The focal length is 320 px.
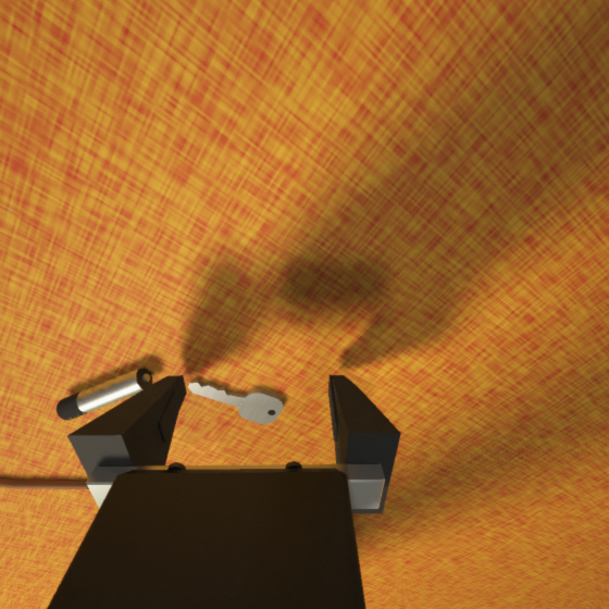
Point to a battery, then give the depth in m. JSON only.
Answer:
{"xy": [104, 394], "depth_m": 0.138}

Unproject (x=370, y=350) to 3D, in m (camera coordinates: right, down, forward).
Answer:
(0.030, 0.021, 0.145)

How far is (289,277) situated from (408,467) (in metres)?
0.146

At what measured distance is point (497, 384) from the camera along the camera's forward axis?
0.160 meters

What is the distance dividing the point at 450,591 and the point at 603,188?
1.184 ft

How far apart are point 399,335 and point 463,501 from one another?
0.157 meters

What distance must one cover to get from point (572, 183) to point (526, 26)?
0.172 ft

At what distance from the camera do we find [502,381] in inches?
6.27

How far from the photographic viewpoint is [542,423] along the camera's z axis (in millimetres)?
178

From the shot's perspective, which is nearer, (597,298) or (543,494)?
(597,298)

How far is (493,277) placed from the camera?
0.129 m

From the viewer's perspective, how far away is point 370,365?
15.0 cm

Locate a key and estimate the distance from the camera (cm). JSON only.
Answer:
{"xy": [247, 402], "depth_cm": 15.4}

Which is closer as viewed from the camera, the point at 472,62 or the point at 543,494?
the point at 472,62

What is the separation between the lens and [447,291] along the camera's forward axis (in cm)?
13.1

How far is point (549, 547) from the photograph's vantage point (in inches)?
10.20

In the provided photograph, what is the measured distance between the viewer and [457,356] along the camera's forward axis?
15.0cm

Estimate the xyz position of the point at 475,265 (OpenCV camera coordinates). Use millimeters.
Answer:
(68, -15, 126)

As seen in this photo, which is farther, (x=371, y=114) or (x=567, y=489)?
(x=567, y=489)
